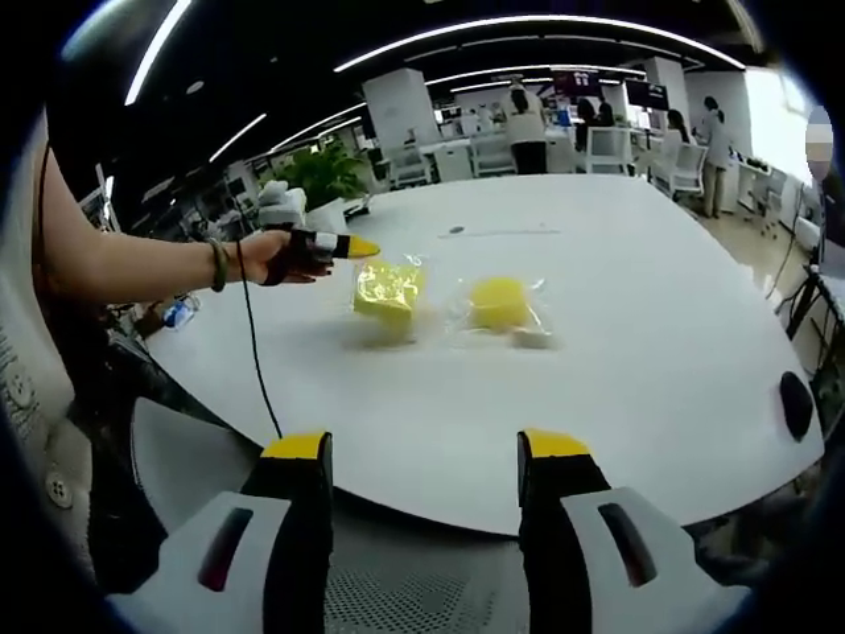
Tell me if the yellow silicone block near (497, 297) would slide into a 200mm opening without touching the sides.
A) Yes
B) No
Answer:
A) Yes
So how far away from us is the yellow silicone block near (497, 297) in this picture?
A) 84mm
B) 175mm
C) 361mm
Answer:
C) 361mm
